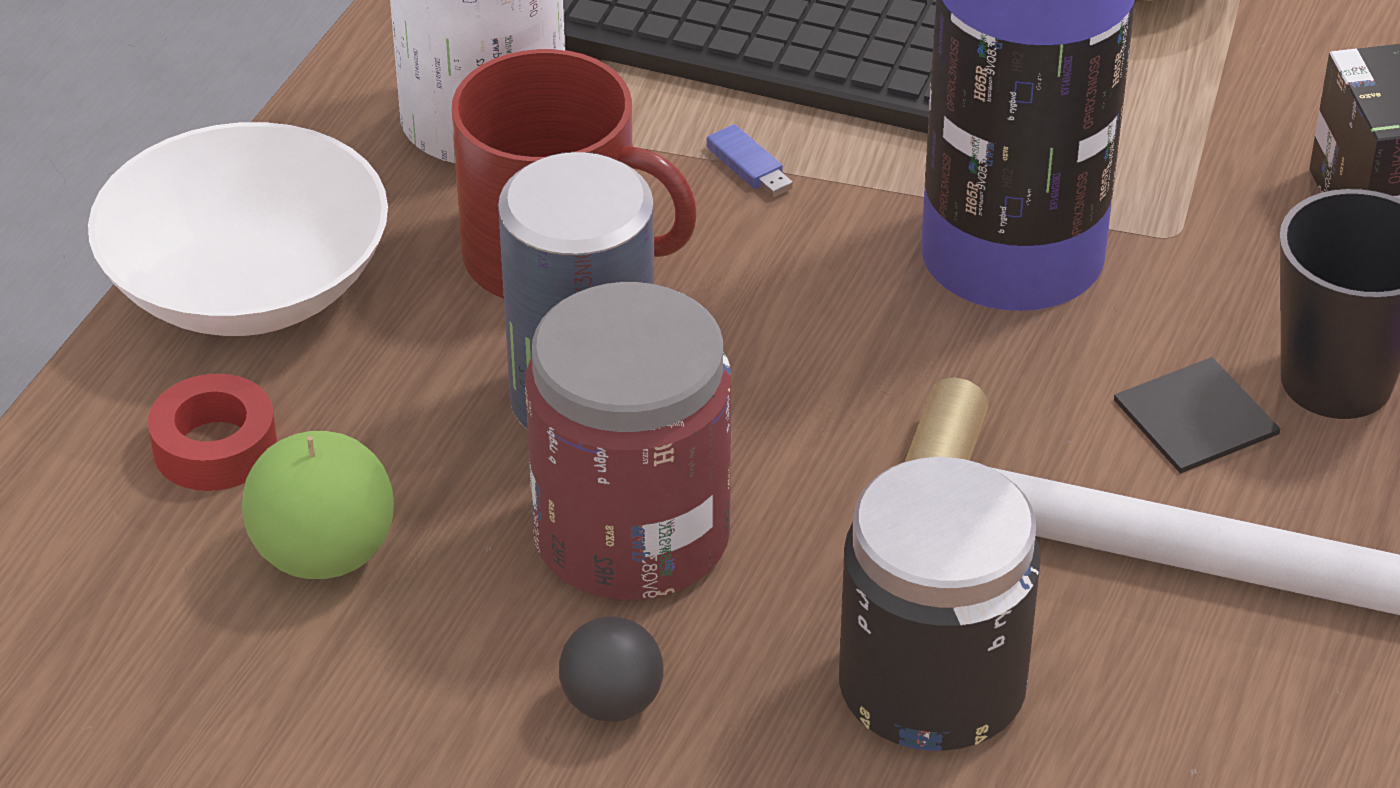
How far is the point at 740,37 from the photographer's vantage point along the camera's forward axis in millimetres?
1593

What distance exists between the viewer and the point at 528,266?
1.333 meters

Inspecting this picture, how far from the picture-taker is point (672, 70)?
1593 mm

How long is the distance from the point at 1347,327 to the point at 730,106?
1.179 ft

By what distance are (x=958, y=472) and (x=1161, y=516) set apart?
130 mm

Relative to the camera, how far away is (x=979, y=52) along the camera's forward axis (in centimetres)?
137.6

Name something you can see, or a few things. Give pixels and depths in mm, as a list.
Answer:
- bowl (238, 226): 1506 mm
- plug (749, 160): 1536 mm

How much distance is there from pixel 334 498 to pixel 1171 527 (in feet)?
1.159

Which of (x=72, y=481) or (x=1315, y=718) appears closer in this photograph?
(x=1315, y=718)

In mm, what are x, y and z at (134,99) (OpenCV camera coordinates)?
(-510, -266, 2833)

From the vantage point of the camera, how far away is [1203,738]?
50.42 inches

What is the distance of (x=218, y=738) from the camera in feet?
4.204

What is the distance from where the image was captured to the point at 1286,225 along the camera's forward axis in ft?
4.543

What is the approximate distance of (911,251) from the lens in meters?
1.500

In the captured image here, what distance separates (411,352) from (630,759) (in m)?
0.264

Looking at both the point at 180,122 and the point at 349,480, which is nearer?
the point at 349,480

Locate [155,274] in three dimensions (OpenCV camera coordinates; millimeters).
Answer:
(-256, -56, 1475)

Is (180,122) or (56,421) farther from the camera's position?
(180,122)
